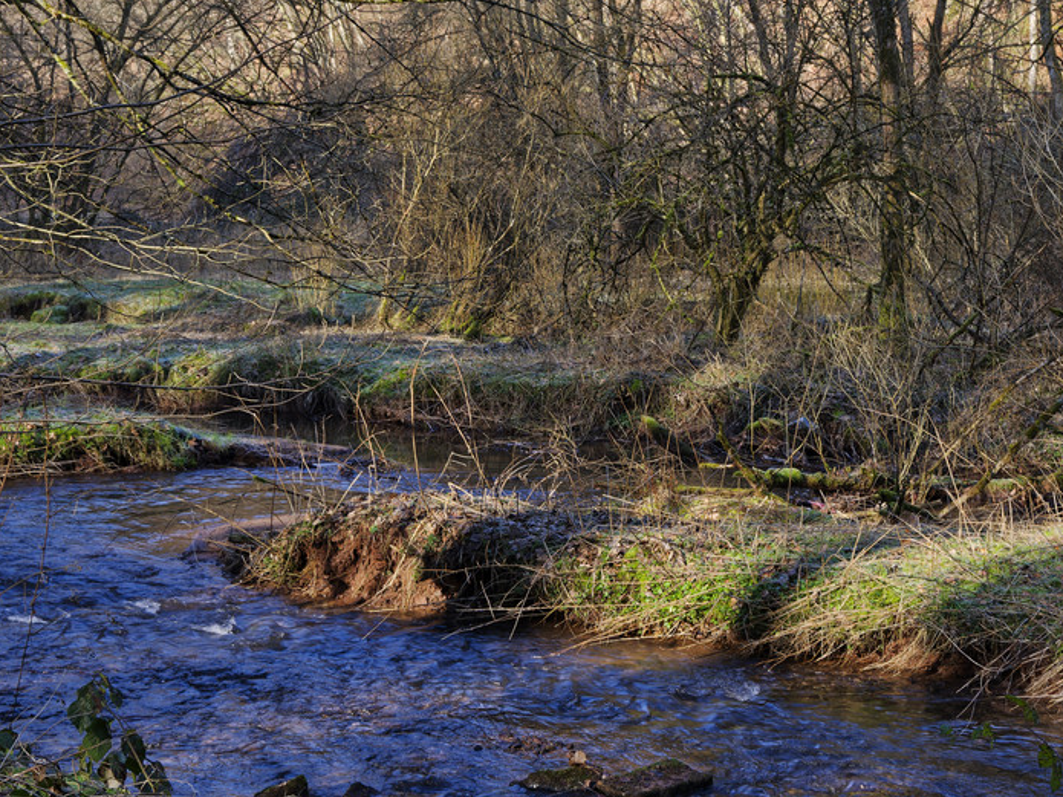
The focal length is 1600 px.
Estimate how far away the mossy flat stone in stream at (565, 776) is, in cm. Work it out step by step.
Endpoints: (520, 780), (599, 776)
Actual span ≈ 30.2 cm
Span in pixels = √((599 − 520)² + (780 − 776)²) = 79 px
Depth = focal length × actual span ÷ span in pixels = 1600 × 30.2 ÷ 79 = 611.6 cm
